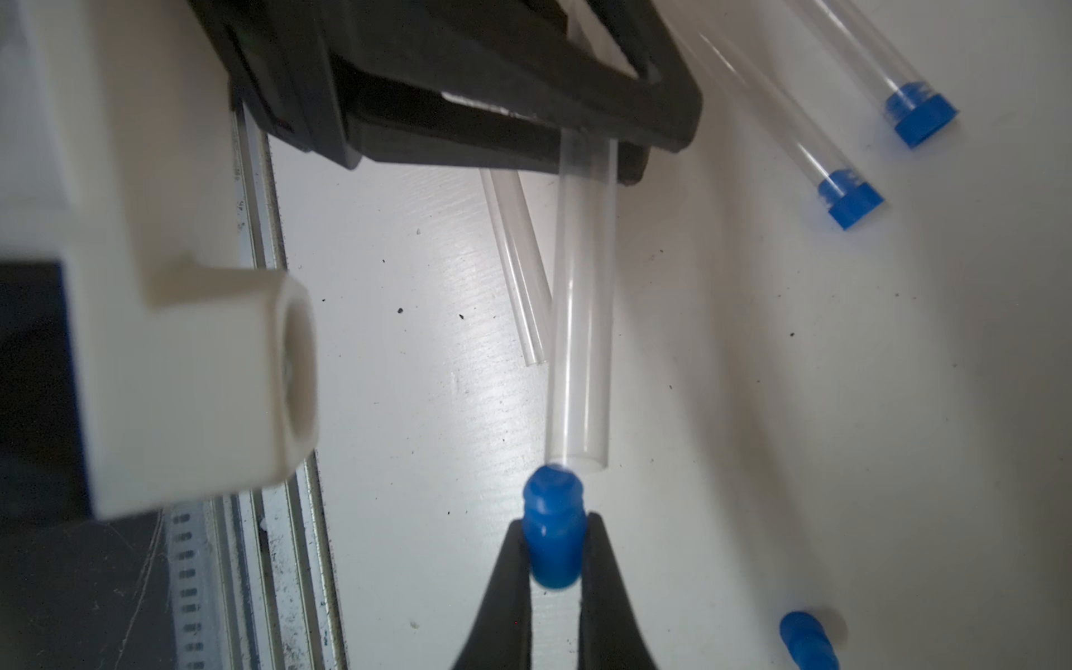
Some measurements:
Q1. What's the camera depth reading for the blue stopper near (553, 522) (mm)?
A1. ~82 mm

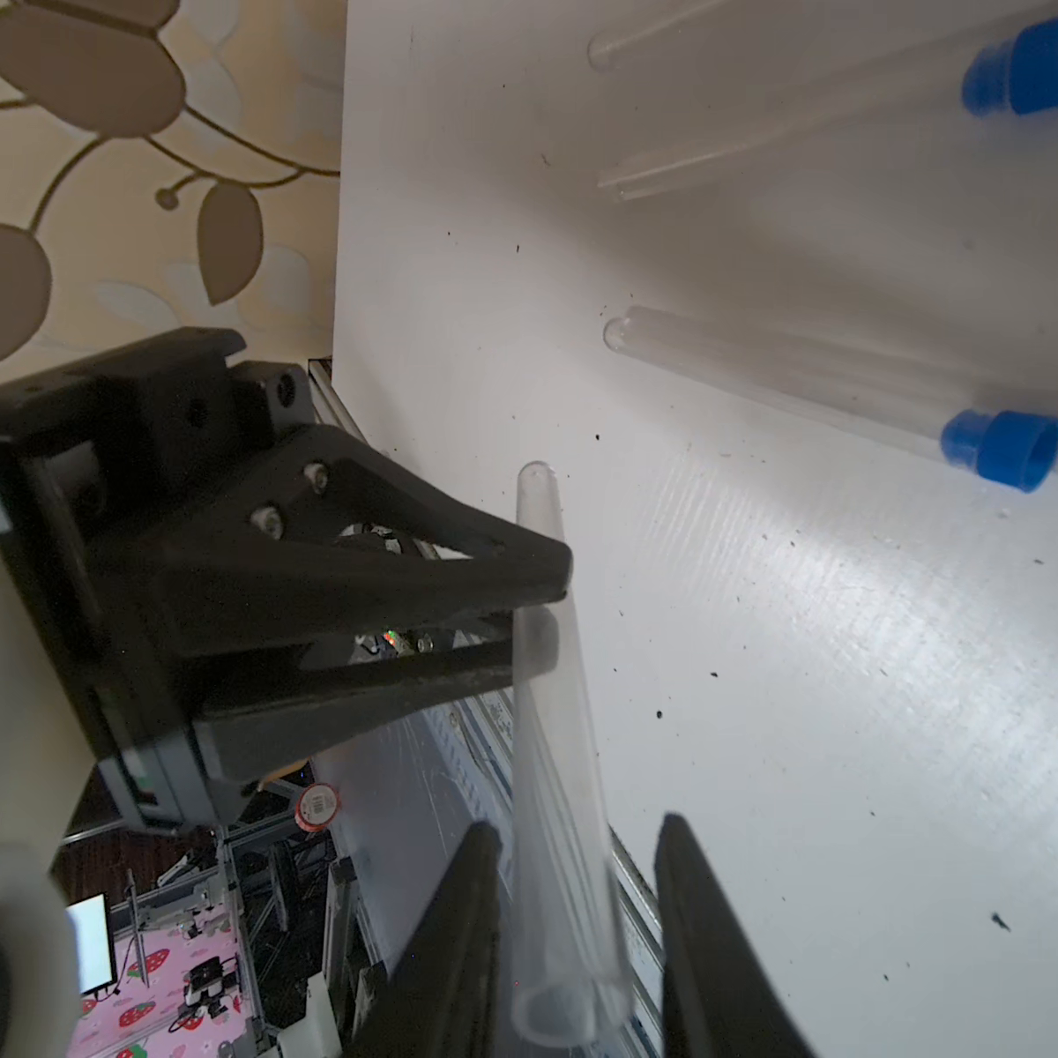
Q2. What's the camera depth reading for the blue stopper near (1003, 446) (mm)?
A2. ~135 mm

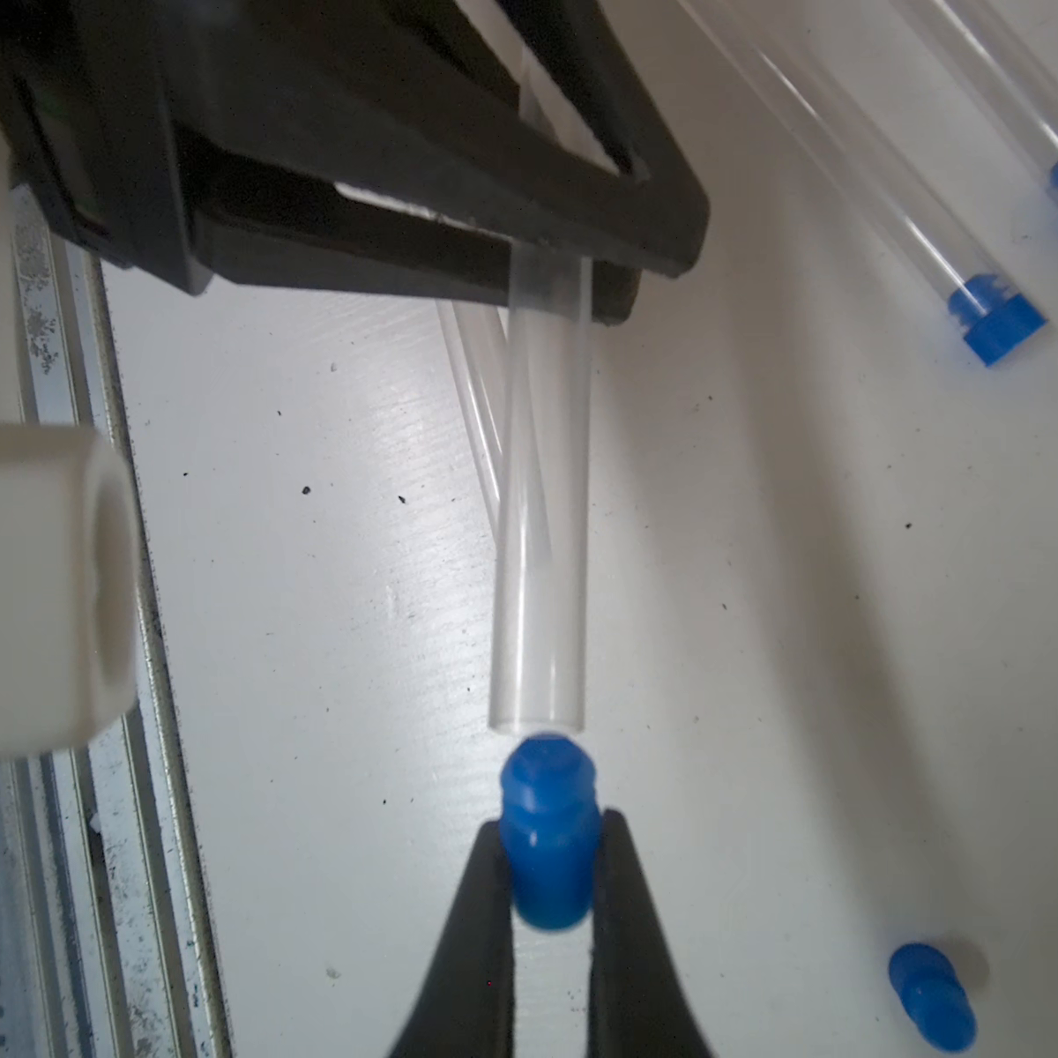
Q3. What's the camera depth reading for the blue stopper near (553, 821) (mm)?
A3. ~82 mm

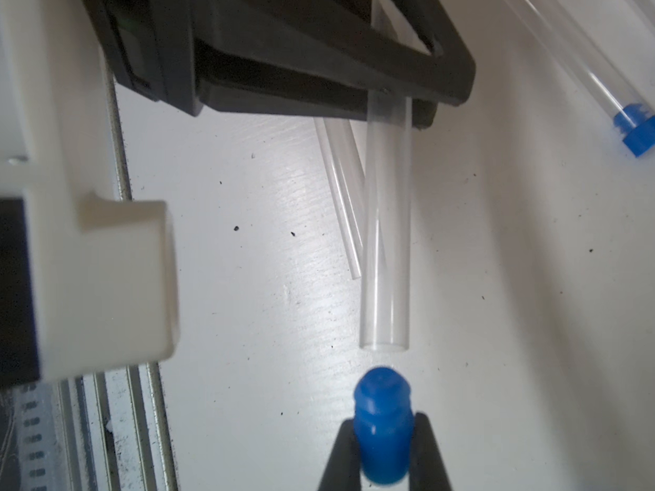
Q4. What's the camera depth reading for the blue stopper near (385, 419) (mm)?
A4. ~83 mm

